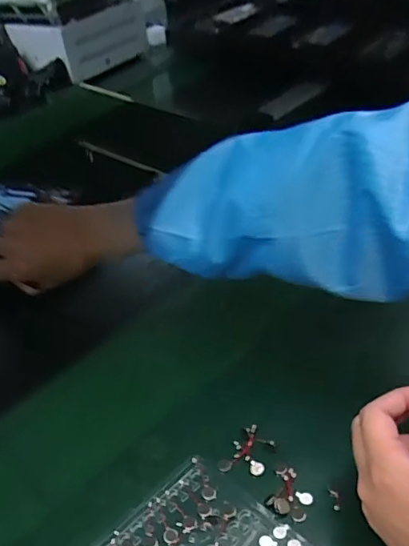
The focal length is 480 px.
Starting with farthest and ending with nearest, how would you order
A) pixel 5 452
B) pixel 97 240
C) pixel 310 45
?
pixel 310 45, pixel 97 240, pixel 5 452

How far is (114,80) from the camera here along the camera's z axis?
3.579 ft

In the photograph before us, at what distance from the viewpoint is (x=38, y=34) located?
42.09 inches

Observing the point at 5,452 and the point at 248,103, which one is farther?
the point at 248,103

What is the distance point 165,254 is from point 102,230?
80 mm

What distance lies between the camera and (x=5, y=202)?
643 mm

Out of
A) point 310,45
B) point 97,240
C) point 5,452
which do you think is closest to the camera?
point 5,452

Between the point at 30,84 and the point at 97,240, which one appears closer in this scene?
the point at 97,240

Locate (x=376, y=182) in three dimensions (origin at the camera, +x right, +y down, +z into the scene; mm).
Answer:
(104, -47, 330)

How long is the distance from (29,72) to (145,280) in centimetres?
72.7

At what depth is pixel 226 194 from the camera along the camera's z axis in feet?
1.315

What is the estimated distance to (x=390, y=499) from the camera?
0.796ft

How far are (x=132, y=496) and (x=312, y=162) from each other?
268mm

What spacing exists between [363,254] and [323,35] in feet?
2.569

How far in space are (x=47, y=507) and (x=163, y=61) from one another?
99.5cm

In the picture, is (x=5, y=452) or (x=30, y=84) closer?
(x=5, y=452)

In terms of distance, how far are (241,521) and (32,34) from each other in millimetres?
1051

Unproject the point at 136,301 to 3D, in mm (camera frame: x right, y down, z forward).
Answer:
(-84, 43, 600)

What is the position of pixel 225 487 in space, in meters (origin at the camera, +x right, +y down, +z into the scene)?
(0.016, 0.160, 0.330)

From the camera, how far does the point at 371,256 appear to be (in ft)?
1.139

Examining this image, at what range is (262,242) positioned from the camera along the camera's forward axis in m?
0.391

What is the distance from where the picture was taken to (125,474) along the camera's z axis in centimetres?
35.6

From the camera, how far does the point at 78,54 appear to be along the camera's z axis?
103.1 cm
